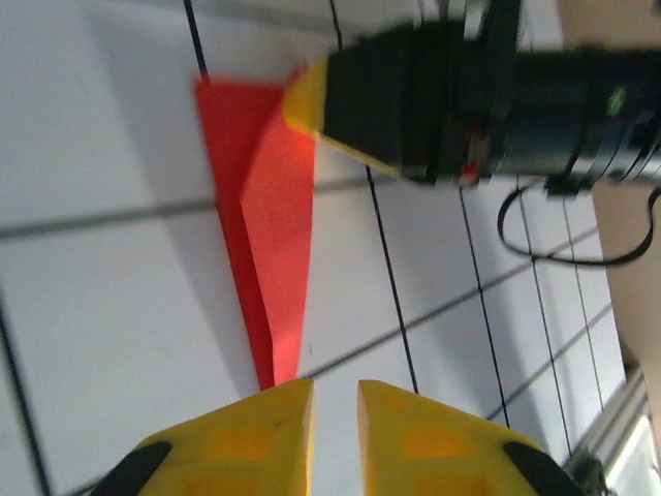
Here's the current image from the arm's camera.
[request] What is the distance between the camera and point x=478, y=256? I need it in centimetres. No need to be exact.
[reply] 34 centimetres
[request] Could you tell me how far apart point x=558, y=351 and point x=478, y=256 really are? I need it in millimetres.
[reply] 165 millimetres
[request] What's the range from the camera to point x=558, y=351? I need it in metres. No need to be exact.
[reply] 0.41 metres
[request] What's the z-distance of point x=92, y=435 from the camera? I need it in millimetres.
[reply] 157 millimetres
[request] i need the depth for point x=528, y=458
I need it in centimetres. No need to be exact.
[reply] 6 centimetres
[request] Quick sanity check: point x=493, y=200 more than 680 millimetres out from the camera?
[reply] no
